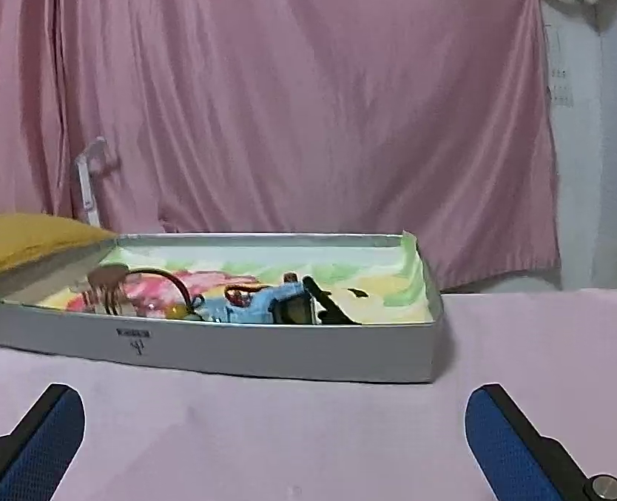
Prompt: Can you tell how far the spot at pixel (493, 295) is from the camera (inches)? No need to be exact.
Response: 15in.

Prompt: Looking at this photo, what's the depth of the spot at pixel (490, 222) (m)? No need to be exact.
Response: 1.34m.

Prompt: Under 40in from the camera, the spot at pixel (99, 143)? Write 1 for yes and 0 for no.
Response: 0

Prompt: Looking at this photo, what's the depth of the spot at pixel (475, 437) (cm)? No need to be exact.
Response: 10cm.

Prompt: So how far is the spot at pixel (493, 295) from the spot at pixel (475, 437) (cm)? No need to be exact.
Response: 30cm.

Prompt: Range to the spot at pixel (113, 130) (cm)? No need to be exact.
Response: 144cm.

